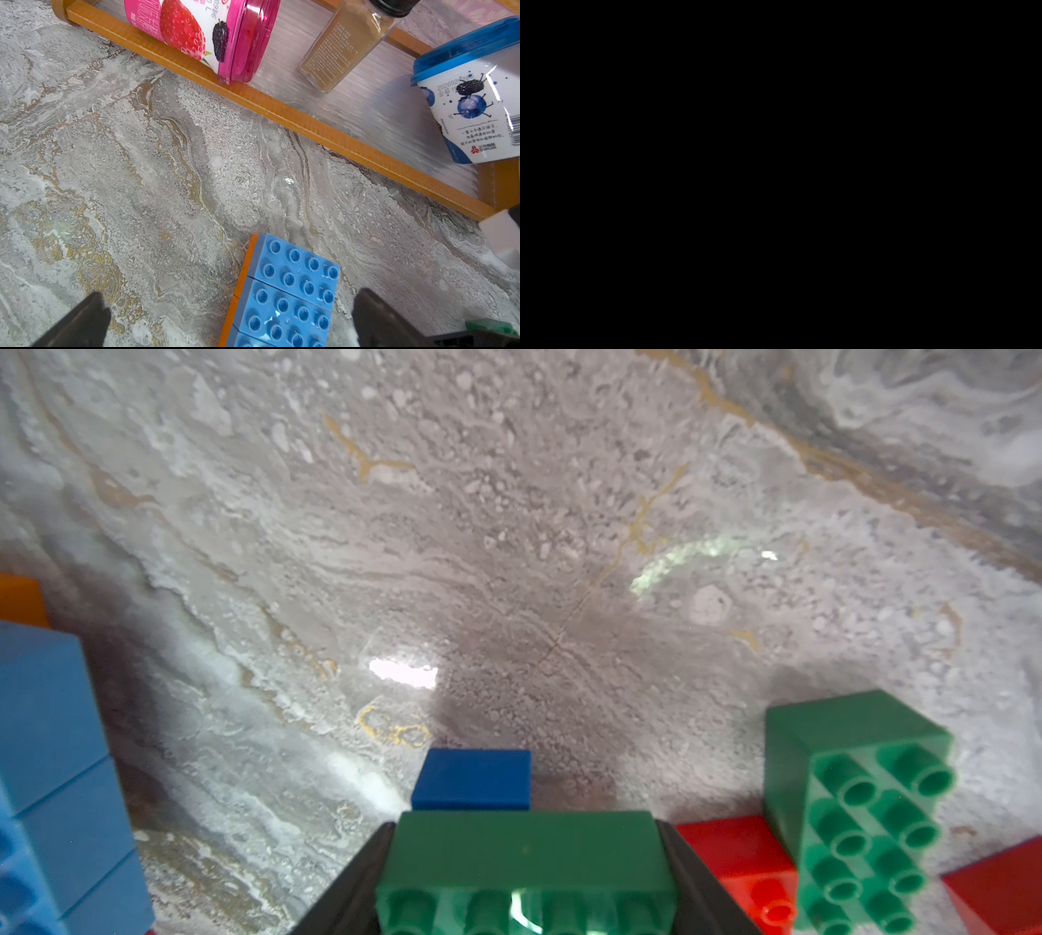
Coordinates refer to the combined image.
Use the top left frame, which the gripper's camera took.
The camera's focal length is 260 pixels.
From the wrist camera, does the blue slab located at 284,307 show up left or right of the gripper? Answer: That's right.
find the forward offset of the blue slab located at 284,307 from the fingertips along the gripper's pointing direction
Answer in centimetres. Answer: Close to 5.2 centimetres.
